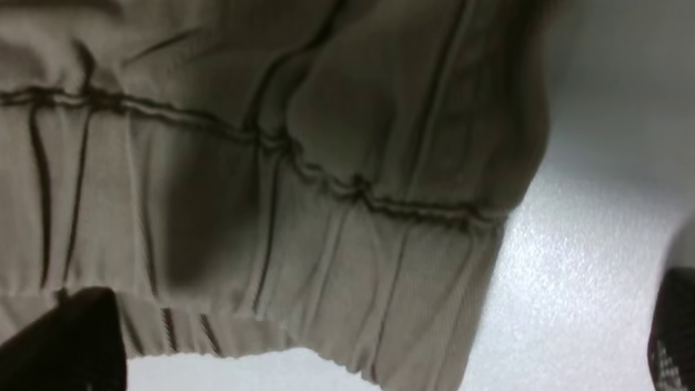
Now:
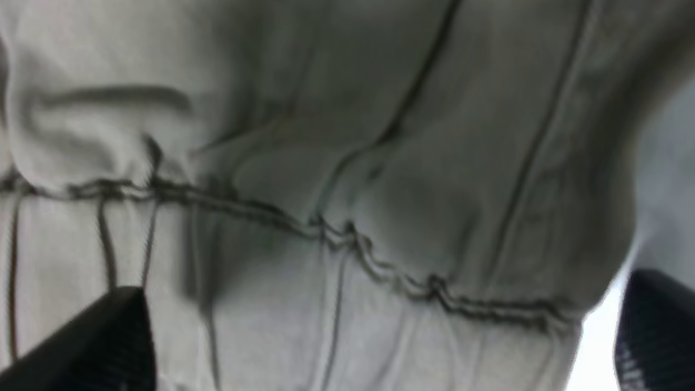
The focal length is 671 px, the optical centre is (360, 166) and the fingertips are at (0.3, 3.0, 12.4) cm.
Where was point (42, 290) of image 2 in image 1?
out of view
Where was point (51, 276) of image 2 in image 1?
out of view
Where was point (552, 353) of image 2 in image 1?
[472, 252]
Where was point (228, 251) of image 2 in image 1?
[163, 159]
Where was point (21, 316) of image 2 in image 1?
out of view
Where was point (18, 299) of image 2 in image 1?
out of view
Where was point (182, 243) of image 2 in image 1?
[117, 152]
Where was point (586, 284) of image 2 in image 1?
[505, 185]
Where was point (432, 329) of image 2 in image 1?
[356, 229]
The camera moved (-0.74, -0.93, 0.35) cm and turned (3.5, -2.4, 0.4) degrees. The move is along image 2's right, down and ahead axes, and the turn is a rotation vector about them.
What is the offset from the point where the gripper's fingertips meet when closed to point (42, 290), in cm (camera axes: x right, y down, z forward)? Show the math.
In image 1: out of view, so can't triangulate
Depth ≈ 13.4 cm
Right of the camera = (x - centre x) × depth / focal length = (42 - 360) × 13.4 / 671 = -6.4 cm
Down from the camera = (y - centre y) × depth / focal length = (290 - 166) × 13.4 / 671 = 2.5 cm
From the fingertips = (right, down, depth) - fingertips = (-6.4, 2.5, 13.4) - (0.3, 3.0, 12.4) = (-6.7, -0.5, 1.0) cm
If I closed now, would that point be between the fingertips? no
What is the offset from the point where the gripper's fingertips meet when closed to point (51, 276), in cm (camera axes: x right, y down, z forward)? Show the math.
In image 1: out of view, so can't triangulate
Depth ≈ 13.3 cm
Right of the camera = (x - centre x) × depth / focal length = (51 - 360) × 13.3 / 671 = -6.1 cm
Down from the camera = (y - centre y) × depth / focal length = (276 - 166) × 13.3 / 671 = 2.2 cm
From the fingertips = (right, down, depth) - fingertips = (-6.1, 2.2, 13.3) - (0.3, 3.0, 12.4) = (-6.4, -0.8, 0.9) cm
If I closed now, would that point be between the fingertips? no
